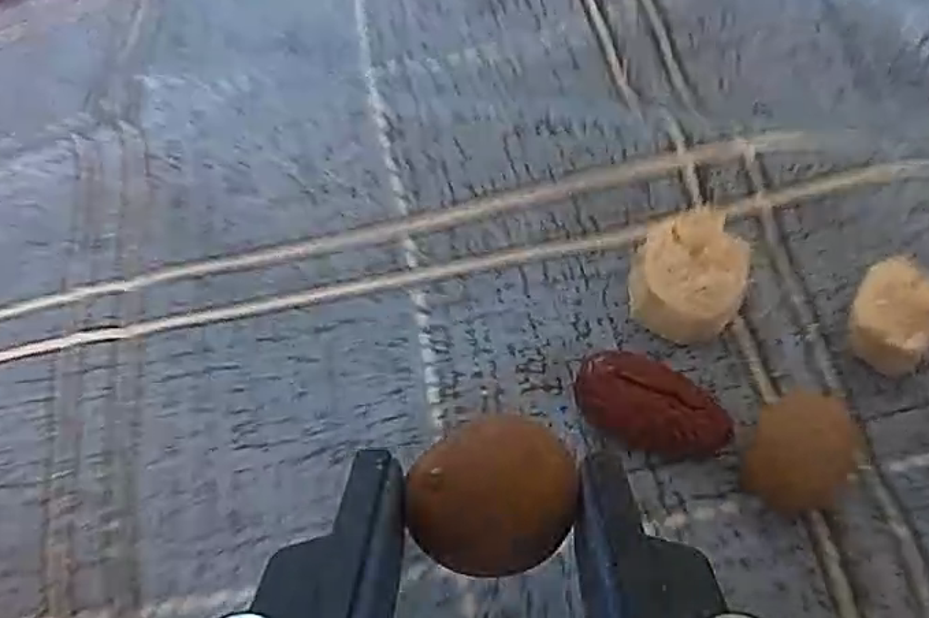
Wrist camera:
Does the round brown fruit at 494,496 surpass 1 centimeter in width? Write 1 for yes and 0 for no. 1
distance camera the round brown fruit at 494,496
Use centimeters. 10.9 centimeters
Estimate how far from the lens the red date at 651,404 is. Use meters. 0.156 meters
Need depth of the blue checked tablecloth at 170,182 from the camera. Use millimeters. 219 millimeters
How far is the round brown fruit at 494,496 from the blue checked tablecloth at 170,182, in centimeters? 15.0 centimeters
